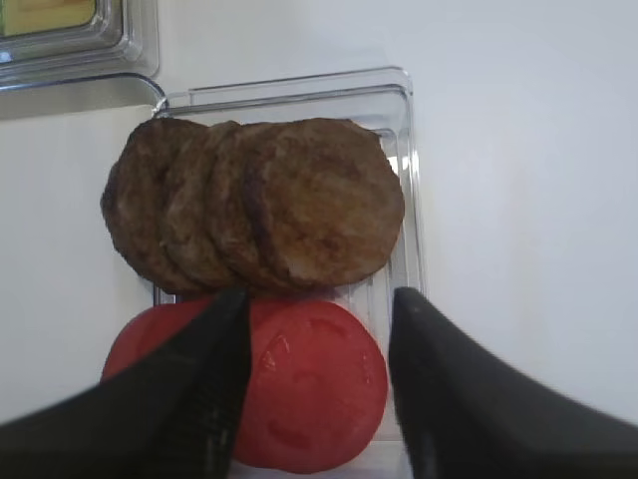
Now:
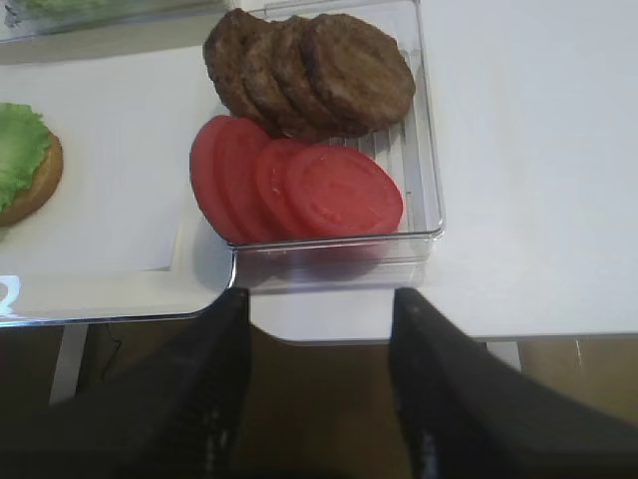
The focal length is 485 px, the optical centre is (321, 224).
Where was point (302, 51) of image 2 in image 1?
[246, 205]
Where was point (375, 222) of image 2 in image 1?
[352, 422]
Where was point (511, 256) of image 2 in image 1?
hidden
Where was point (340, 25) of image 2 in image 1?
[298, 147]
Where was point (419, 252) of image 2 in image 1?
hidden
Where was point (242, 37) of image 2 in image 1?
[158, 171]
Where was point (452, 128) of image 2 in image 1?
[451, 254]
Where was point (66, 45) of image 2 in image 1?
out of view
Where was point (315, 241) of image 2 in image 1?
out of view
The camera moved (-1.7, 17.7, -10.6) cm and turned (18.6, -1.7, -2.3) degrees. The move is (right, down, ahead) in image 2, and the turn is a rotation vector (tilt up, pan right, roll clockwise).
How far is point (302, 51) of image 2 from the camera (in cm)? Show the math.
Same point in image 1: (246, 205)
Lens distortion: small
Corrected for the turn = (246, 205) rotated by (-18.6, 1.7, 2.3) degrees = (256, 363)
Shift in y = 363 - 51 = 312 px
Pixels from centre = 363 - 224 = 139 px
Depth = (focal length * move down - pixels from centre * move ahead) / shift = (485 * 17.7 - 139 * (-10.6)) / 312 = (8584.5 - (-1473.4)) / 312 = 10057.9 / 312 = 32.2 cm
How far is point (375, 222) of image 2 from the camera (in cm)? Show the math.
Same point in image 1: (352, 422)
Lens distortion: small
Corrected for the turn = (352, 422) rotated by (-18.6, 1.7, 2.3) degrees = (362, 645)
Shift in y = 645 - 222 = 423 px
Pixels from centre = 645 - 224 = 421 px
Depth = (focal length * move down - pixels from centre * move ahead) / shift = (485 * 17.7 - 421 * (-10.6)) / 423 = (8584.5 - (-4462.6)) / 423 = 13047.1 / 423 = 30.8 cm
